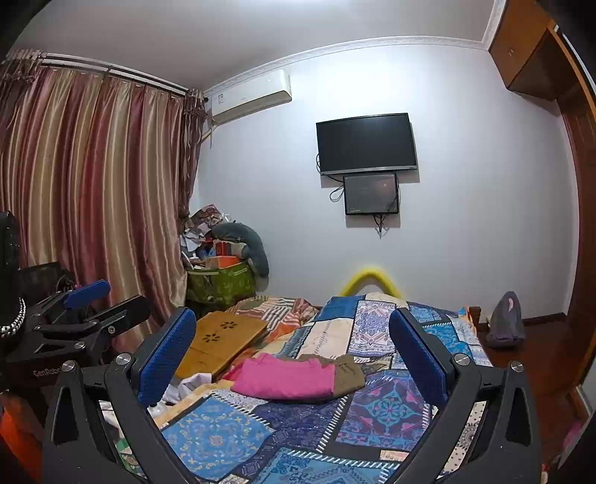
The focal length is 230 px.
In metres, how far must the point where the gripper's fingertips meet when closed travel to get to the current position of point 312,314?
1.152

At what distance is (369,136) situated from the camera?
4.854 feet

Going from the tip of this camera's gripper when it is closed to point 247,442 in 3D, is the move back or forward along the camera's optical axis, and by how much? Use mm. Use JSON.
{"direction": "forward", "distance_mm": 212}

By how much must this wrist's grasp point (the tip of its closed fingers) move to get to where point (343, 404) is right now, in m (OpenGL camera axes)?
(0.115, -0.316, -0.290)

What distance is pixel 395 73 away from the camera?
1.334m

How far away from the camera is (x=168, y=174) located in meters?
1.819

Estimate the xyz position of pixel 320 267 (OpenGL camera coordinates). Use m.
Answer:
(0.235, -0.163, -1.847)

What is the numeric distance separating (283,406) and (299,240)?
1.502 metres

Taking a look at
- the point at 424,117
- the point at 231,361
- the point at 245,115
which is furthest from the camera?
the point at 245,115

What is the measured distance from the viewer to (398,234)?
5.119ft

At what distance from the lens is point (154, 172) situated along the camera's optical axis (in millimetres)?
1665

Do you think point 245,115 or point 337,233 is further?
point 245,115

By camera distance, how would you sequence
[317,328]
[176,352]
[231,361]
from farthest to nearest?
1. [317,328]
2. [231,361]
3. [176,352]

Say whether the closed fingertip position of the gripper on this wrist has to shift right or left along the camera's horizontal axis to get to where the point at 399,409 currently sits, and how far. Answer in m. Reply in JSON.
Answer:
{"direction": "right", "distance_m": 0.240}

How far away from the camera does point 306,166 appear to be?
1.780 meters

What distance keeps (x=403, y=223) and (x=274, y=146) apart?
4.060 ft

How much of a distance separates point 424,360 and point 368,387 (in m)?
0.497

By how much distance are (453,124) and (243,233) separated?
6.368 feet

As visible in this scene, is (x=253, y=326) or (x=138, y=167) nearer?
(x=253, y=326)

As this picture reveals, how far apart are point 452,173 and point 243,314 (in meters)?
1.709

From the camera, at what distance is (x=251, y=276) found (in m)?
2.032

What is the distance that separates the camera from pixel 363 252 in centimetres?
169.1

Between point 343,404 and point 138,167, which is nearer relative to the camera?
point 343,404

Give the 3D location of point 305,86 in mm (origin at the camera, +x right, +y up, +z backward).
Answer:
(122, 1401, -1662)

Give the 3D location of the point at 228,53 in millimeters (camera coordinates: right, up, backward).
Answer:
(-559, 1737, -1463)

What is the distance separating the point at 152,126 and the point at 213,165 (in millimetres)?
775

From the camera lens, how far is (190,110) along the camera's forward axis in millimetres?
1923
